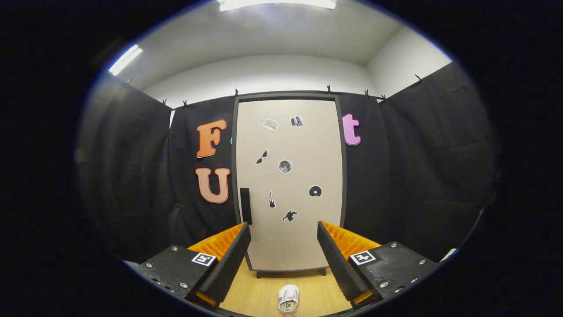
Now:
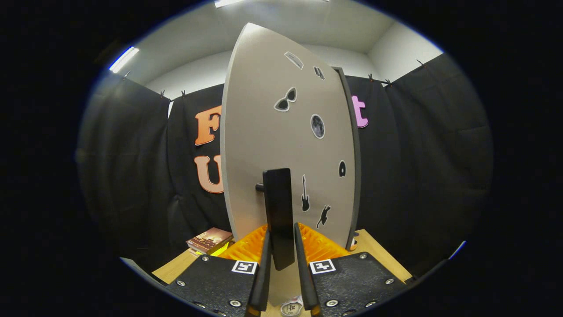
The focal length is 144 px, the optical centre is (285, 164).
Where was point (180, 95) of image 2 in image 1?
[181, 105]
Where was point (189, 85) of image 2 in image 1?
[191, 94]
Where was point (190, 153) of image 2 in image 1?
[191, 164]
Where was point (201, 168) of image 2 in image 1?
[202, 180]
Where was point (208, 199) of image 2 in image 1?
[208, 208]
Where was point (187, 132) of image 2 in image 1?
[188, 143]
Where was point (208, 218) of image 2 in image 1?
[208, 226]
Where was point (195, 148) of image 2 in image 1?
[196, 160]
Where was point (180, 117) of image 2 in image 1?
[182, 127]
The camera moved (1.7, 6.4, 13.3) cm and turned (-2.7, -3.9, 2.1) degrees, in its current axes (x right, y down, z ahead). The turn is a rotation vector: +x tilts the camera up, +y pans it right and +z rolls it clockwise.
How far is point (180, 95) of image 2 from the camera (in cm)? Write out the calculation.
Match in image 1: (181, 105)
Lens distortion: too large to triangulate
Estimated depth ~ 90.4 cm
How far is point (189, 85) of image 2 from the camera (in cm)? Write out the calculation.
Match in image 1: (191, 94)
Lens distortion: too large to triangulate
Estimated depth ~ 91.3 cm
